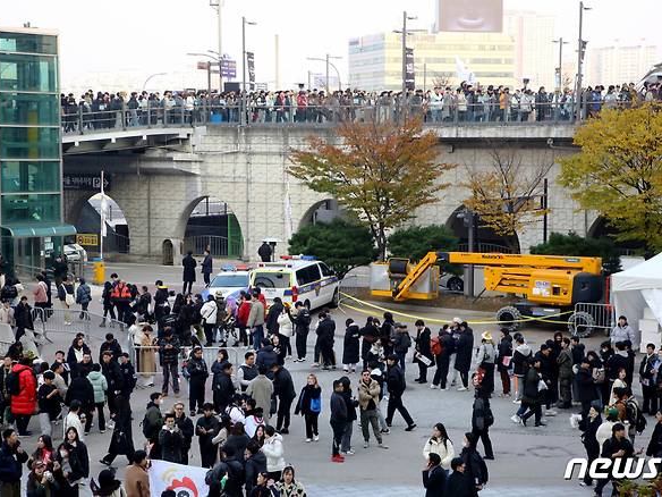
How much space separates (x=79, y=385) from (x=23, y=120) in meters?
21.5

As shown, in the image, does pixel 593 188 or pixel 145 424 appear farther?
pixel 593 188

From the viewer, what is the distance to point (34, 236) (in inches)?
1552

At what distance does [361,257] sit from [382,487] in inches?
778

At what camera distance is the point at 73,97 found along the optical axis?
150 ft

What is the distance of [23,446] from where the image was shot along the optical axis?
67.5 feet

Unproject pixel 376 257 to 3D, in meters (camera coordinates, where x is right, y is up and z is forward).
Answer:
(1.37, -0.25, 38.08)

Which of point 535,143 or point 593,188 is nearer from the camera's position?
point 593,188

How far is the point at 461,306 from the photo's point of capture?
114 ft

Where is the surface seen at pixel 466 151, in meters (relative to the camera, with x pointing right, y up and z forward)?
(4.52, 3.23, 42.60)

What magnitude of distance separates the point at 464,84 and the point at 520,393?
2280cm

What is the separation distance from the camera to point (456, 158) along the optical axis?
141 ft

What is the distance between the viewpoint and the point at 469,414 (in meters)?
22.7

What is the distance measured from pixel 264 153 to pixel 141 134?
4.54 meters

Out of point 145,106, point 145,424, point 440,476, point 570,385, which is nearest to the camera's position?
point 440,476

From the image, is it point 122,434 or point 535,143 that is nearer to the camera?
point 122,434

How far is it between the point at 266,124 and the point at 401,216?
35.6 feet

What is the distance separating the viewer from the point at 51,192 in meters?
40.9

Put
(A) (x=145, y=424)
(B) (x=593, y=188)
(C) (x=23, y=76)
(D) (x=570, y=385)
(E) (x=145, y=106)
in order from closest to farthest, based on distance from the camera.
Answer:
(A) (x=145, y=424), (D) (x=570, y=385), (B) (x=593, y=188), (C) (x=23, y=76), (E) (x=145, y=106)

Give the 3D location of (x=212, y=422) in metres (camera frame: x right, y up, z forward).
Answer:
(-1.67, -2.46, 18.12)

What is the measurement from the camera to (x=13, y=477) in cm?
1685

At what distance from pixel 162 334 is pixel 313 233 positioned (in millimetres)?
12785

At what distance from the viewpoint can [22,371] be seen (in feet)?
66.7
